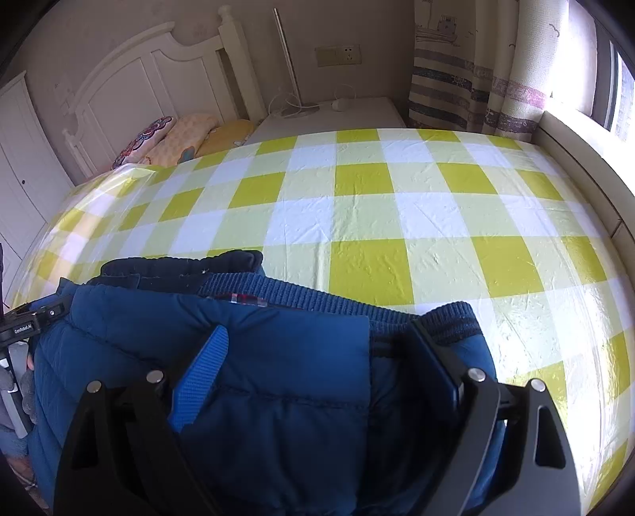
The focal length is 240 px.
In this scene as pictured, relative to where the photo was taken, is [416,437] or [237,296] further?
[237,296]

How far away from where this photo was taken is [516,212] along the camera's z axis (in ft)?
0.577

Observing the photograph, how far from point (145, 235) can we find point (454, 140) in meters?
0.427

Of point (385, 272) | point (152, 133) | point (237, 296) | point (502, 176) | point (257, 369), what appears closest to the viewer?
point (257, 369)

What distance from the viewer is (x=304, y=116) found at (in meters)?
0.784

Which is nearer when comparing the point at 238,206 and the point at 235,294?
the point at 235,294

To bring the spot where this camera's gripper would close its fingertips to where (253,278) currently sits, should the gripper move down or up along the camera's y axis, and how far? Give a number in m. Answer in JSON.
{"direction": "up", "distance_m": 0.027}

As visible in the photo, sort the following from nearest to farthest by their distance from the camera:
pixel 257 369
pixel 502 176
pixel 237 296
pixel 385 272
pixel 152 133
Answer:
pixel 257 369, pixel 237 296, pixel 385 272, pixel 502 176, pixel 152 133

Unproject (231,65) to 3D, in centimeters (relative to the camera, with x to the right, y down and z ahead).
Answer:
(-34.1, -80.5, 71.2)

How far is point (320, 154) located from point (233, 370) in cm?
25.4

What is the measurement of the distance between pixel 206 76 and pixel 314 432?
119.5 cm

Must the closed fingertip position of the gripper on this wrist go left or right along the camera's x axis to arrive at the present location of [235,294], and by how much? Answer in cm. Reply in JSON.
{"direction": "left", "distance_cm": 4.8}

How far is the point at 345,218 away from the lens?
0.203 metres

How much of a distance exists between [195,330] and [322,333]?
0.225ft

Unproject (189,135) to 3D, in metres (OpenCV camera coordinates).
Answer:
(-0.504, -0.509, 0.785)

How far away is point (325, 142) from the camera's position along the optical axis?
0.968 feet

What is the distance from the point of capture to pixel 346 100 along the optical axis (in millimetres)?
751

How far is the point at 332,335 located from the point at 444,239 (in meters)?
0.121

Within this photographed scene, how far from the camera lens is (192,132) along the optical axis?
0.798m

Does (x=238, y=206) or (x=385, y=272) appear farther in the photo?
(x=238, y=206)

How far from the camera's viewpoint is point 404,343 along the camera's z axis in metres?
0.113

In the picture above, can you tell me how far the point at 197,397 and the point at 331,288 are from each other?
0.110 m

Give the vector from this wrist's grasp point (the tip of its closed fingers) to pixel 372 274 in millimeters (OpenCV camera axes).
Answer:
(38, -29, 37)

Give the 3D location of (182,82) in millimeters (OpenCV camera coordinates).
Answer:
(-600, -814, 757)

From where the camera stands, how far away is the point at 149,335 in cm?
11.9

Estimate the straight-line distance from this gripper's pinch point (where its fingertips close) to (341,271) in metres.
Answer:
0.055

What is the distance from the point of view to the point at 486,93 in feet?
1.141
